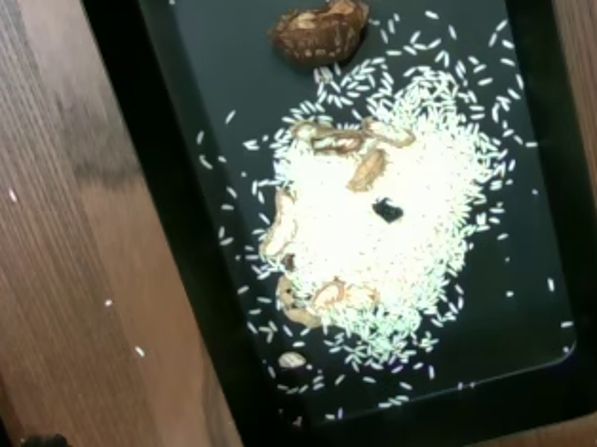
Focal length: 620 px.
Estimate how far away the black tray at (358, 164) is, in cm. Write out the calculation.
Actual span: about 19.7 cm
Edges: (157, 207), (576, 118)
Apparent span = sqrt((576 - 157)^2 + (207 - 118)^2) = 428 px
Depth = focal length * actual span / apparent span = 620 * 19.7 / 428 = 28.5 cm
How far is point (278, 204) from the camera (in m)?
0.308
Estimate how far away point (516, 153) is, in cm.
30.4
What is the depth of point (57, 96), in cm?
29.8
